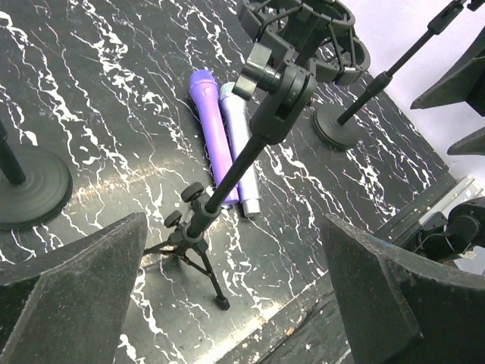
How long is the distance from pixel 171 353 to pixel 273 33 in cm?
34.2

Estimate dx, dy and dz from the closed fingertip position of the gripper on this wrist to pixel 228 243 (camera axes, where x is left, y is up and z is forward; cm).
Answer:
(1.0, -6.6, 27.3)

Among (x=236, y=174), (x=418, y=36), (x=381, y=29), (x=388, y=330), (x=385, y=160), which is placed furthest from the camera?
(x=381, y=29)

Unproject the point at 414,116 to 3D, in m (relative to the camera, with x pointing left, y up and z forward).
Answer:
(-0.442, 0.169, 0.732)

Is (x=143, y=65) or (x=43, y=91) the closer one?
(x=43, y=91)

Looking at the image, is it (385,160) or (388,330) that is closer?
(388,330)

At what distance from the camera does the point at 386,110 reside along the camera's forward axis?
28.17 inches

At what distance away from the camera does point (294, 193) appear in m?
0.504

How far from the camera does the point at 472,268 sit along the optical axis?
1.888 ft

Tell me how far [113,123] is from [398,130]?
0.623 metres

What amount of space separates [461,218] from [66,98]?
2.062 feet

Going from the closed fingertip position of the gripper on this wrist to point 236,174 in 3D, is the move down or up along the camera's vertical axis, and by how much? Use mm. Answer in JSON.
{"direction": "up", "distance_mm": 25}

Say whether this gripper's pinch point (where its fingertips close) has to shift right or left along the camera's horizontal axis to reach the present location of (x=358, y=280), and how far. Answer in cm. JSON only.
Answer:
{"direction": "right", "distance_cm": 4.5}

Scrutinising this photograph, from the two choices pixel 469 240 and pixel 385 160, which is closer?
pixel 469 240

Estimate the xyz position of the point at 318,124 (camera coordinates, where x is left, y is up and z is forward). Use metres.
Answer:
(-0.161, 0.118, 0.585)

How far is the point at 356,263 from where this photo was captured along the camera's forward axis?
10.7 cm

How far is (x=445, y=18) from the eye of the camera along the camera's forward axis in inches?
15.61

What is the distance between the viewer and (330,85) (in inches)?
26.82

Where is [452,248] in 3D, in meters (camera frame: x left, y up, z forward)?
(-0.356, -0.106, 0.486)

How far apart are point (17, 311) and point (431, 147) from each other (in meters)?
0.840

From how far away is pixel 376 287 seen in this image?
0.302ft

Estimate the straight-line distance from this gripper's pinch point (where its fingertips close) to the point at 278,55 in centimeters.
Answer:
9.0

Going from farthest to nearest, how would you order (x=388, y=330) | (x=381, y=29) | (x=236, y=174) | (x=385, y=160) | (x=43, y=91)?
(x=381, y=29)
(x=385, y=160)
(x=43, y=91)
(x=236, y=174)
(x=388, y=330)

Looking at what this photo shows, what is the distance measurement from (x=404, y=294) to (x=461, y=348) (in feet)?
0.055

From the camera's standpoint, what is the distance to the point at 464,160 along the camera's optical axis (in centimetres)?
70.3

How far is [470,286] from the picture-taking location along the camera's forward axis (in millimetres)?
59

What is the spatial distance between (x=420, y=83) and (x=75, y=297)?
2.745ft
